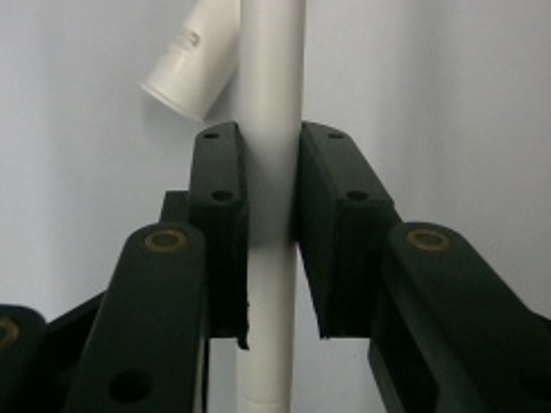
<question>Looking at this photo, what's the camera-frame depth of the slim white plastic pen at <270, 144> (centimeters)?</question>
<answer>~9.6 cm</answer>
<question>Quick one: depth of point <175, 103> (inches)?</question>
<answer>~6.4 in</answer>
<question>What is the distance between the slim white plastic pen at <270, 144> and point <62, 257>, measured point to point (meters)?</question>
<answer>~0.142 m</answer>
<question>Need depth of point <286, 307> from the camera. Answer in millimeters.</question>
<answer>~105 mm</answer>
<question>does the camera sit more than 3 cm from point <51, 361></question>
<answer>Yes</answer>
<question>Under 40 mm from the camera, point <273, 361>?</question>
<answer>No</answer>
